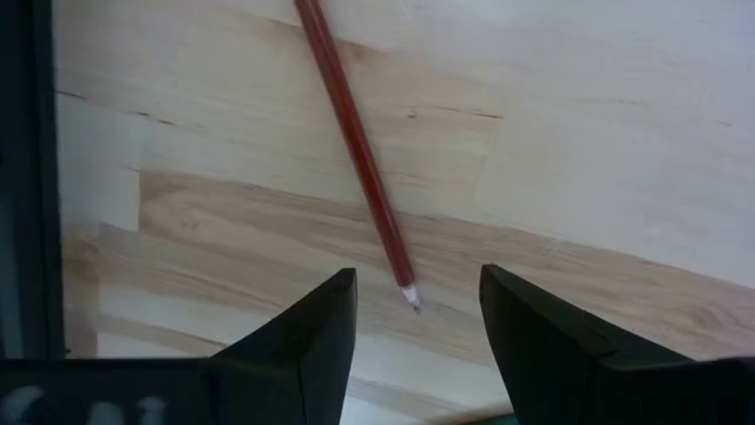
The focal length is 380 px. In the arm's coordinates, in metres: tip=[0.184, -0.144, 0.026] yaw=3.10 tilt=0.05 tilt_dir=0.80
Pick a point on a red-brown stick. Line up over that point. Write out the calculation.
Red-brown stick: at (360, 167)
Going straight down, the gripper lands at: (411, 227)
Gap right in the image: about -0.019 m
Gap up in the image: about 0.023 m
Image right, in the arm's axes = (cos(yaw), sin(yaw)) = (cos(3.10), sin(3.10)) = (-0.999, 0.042)
Image up, in the arm's axes = (-sin(yaw), cos(yaw)) = (-0.042, -0.999)
Move = gap right * image right + gap up * image up = -0.019 * (-0.999, 0.042) + 0.023 * (-0.042, -0.999) = (0.018, -0.024) m
Goal = tip + move = (0.184, -0.144) + (0.018, -0.024) = (0.202, -0.168) m
Distance to move = sqrt(0.018^2 + (-0.024)^2) = 0.030 m
Lined up before the move (within 0.02 m)? 0.030 >= 0.02, so no
